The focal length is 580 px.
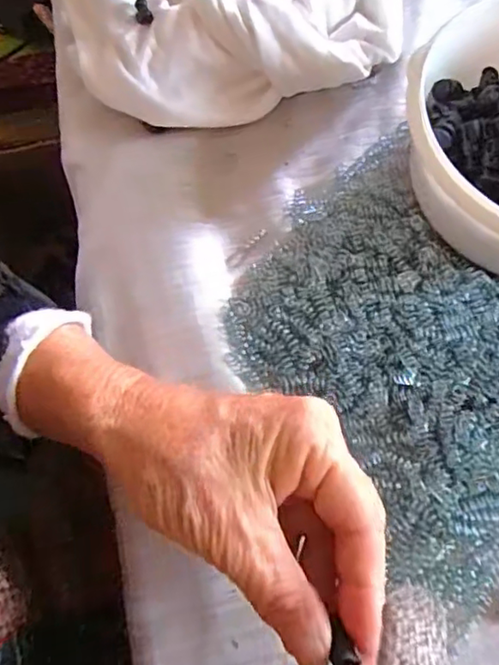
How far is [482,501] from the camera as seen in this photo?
0.963 ft

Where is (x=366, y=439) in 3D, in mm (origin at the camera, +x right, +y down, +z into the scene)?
(61, 52, 306)

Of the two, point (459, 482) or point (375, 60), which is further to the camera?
point (375, 60)

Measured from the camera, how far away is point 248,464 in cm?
21.7

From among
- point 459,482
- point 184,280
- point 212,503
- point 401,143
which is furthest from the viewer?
point 401,143

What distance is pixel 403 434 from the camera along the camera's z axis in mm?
302

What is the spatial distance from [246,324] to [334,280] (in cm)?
5.4

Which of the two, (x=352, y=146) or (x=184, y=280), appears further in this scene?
(x=352, y=146)

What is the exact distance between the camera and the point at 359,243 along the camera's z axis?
1.067 ft

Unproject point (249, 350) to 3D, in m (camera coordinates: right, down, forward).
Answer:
(0.001, 0.008, 0.319)

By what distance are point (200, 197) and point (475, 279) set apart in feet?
0.555

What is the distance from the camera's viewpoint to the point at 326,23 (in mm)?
340

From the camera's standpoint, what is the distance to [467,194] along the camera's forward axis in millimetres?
263

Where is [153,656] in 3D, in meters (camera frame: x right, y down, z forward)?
(-0.041, 0.140, 0.291)

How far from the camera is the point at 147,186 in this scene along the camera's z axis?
0.350m

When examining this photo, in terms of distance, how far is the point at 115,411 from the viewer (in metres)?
0.227

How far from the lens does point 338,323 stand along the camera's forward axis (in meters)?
0.311

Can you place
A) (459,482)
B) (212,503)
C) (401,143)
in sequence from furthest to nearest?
(401,143), (459,482), (212,503)

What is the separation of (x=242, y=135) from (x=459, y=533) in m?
0.255

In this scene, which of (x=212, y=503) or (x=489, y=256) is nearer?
(x=212, y=503)

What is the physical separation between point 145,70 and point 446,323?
9.07 inches

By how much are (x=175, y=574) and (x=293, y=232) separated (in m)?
0.186

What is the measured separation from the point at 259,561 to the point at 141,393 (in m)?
0.073
